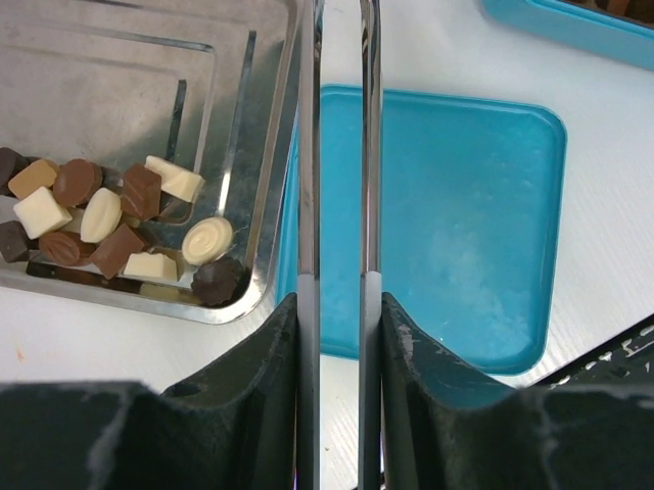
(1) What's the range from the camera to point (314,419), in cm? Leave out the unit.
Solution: 10.8
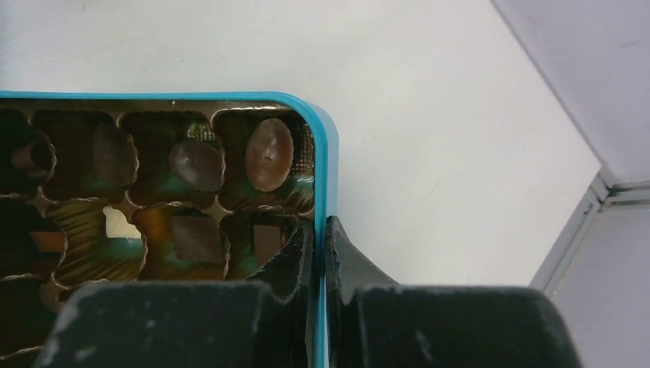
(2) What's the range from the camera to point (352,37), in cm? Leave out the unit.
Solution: 34.0
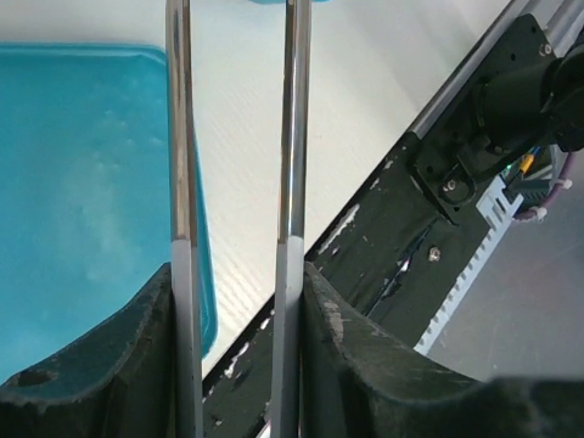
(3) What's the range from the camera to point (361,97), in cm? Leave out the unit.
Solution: 38.3
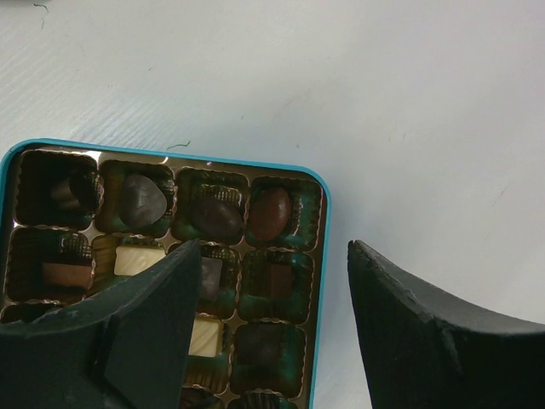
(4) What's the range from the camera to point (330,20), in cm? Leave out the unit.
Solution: 26.9
